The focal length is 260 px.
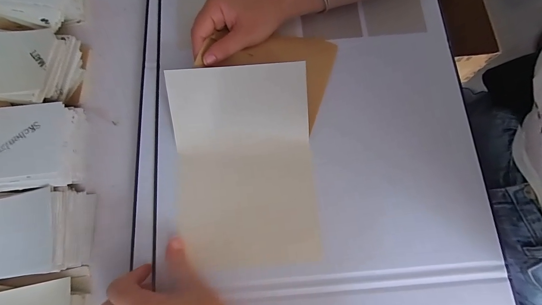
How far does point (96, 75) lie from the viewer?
34.8cm

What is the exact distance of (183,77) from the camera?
28.8 centimetres

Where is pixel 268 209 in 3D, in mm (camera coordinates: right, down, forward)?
(-3, 70, 316)

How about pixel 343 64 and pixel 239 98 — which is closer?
pixel 239 98

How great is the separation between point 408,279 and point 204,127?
0.29 meters

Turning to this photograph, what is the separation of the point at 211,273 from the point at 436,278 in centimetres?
24.5

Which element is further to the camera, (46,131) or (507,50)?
(507,50)

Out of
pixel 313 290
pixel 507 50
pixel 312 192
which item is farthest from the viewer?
pixel 507 50

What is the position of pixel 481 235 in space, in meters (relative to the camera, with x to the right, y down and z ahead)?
(0.241, 0.094, 0.292)

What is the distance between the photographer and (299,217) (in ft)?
1.01

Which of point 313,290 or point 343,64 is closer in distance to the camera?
point 313,290

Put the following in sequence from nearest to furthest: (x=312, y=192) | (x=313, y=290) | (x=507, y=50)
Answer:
(x=313, y=290) < (x=312, y=192) < (x=507, y=50)

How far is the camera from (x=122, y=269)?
0.30 m

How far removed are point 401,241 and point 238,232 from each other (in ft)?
0.62

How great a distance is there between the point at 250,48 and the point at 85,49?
232mm

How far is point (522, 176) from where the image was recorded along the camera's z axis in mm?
298

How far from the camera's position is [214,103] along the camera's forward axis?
0.30 metres

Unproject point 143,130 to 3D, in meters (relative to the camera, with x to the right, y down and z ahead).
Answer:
(-0.174, -0.030, 0.351)

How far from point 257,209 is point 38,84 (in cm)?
30.2

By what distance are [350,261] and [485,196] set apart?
0.18m

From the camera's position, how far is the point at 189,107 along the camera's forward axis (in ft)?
0.99

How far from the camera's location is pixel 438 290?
276 mm

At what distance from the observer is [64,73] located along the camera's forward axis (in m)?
0.31
